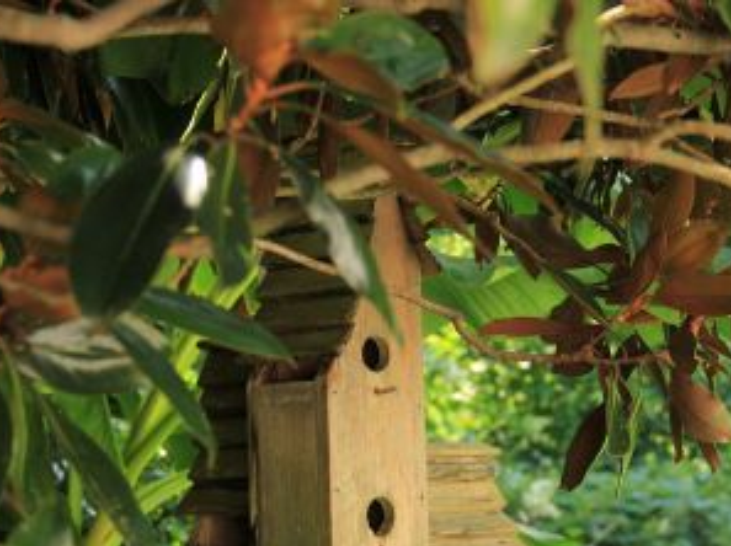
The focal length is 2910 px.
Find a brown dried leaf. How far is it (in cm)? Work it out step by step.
Pixel: (404, 173)
Edge pixels: (326, 121), (468, 229)
Apparent span = √((468 - 326)² + (229 - 121)²) = 178 px
Real span ≈ 11.1 cm
Distance = focal length · real span / apparent span = 2910 · 11.1 / 178 = 181.5 cm
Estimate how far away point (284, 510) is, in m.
3.360
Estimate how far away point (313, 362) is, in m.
3.372
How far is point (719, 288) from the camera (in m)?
2.624
